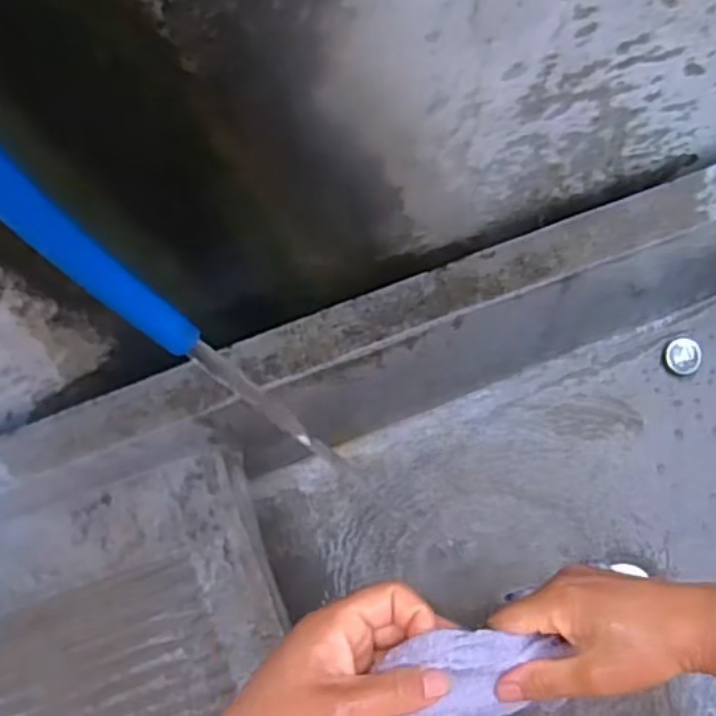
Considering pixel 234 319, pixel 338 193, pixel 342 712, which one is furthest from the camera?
pixel 234 319

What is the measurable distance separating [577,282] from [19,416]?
15.29 inches

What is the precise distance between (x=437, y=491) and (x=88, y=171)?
40.7cm

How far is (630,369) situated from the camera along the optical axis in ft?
2.177

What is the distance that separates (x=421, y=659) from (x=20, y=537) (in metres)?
0.347

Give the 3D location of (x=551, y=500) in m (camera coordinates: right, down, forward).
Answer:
(0.180, 0.134, 0.647)

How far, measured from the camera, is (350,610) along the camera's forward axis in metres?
0.352

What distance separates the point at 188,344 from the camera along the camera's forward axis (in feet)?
1.117

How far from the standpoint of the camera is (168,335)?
334 mm

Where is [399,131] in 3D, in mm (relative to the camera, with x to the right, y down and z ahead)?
(27, -105, 395)

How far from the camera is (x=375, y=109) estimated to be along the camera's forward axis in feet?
1.227

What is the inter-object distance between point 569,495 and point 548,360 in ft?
0.418

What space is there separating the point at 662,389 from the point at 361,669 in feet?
1.396

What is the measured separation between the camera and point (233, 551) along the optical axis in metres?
0.540

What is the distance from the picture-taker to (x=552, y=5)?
352mm

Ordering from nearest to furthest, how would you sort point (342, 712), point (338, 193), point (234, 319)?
point (342, 712) < point (338, 193) < point (234, 319)

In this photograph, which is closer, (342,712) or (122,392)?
(342,712)

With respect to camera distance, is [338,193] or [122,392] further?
[122,392]

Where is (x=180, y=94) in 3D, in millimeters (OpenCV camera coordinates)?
(-62, -96, 334)

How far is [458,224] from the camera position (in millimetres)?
505

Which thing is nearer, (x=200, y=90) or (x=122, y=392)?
(x=200, y=90)

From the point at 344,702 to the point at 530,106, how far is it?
1.042 feet

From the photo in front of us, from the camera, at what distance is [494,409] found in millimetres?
677
